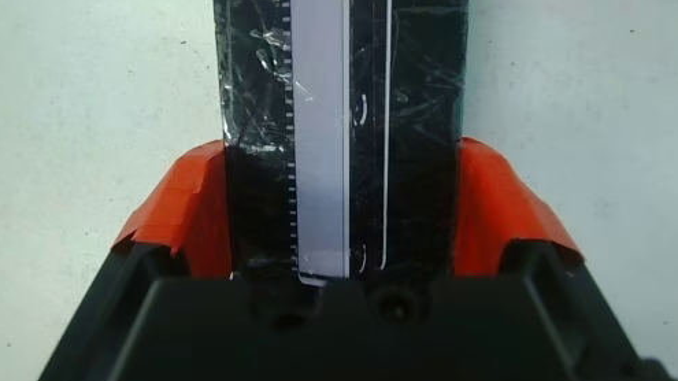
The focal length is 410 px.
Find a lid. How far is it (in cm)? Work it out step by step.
Pixel: (339, 6)
Edge pixels: (219, 63), (463, 63)
Size in pixels = 463 − 219 = 244 px
Actual size ≈ 6.0 cm
Depth = focal length × actual size / size in pixels = 410 × 6.0 / 244 = 10.1 cm
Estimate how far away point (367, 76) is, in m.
0.10
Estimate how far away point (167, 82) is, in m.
0.15
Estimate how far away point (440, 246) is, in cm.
11.0
